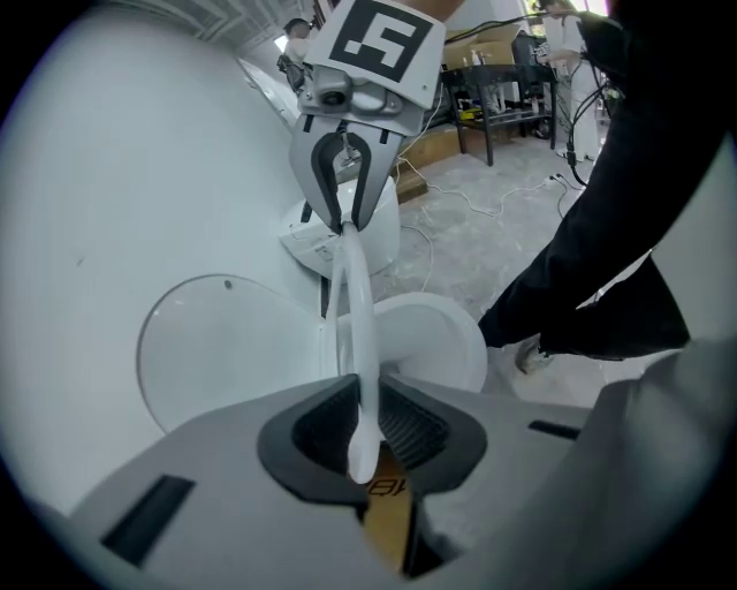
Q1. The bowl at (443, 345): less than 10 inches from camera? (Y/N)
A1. N

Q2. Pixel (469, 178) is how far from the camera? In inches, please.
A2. Approx. 45.3 inches

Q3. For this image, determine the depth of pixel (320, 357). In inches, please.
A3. Approx. 17.8 inches

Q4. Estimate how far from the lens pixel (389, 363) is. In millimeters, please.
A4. Approx. 605 millimeters

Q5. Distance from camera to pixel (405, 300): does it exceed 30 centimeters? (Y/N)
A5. Y

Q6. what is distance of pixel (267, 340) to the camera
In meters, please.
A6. Approx. 0.331 meters

